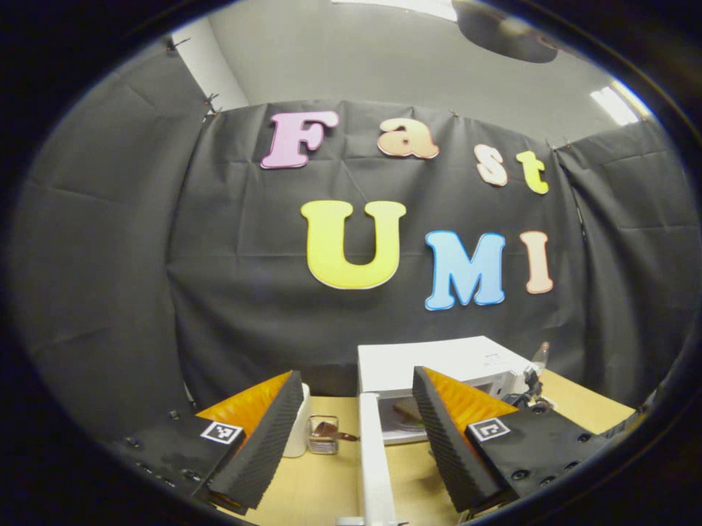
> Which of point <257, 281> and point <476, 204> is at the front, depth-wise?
point <257, 281>
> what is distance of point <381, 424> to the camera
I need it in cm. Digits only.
51.1
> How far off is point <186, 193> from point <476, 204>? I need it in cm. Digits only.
112.7
